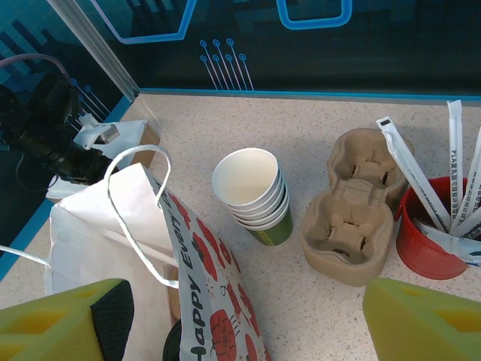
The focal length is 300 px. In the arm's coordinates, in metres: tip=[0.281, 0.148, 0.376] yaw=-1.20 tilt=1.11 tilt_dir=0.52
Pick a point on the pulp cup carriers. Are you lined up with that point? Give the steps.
Pulp cup carriers: pixel (353, 218)
Going straight down, the gripper lands: below the picture
Gap right in the picture ≈ 0.065 m
Gap up in the picture ≈ 0.171 m
Picture right, in the arm's axes = (cos(yaw), sin(yaw)) = (cos(-1.20), sin(-1.20)) = (0.362, -0.932)
Picture up, in the arm's axes = (-sin(yaw), cos(yaw)) = (0.932, 0.362)
Move = gap right × picture right + gap up × picture up = 0.065 × (0.362, -0.932) + 0.171 × (0.932, 0.362) = (0.183, 0.001) m
Target = tip + move = (0.281, 0.148) + (0.183, 0.001) = (0.464, 0.149) m
Length of the move = √(0.183² + 0.001²) = 0.183 m
Lined up (within 0.02 m)? 0.183 ≥ 0.02, so no
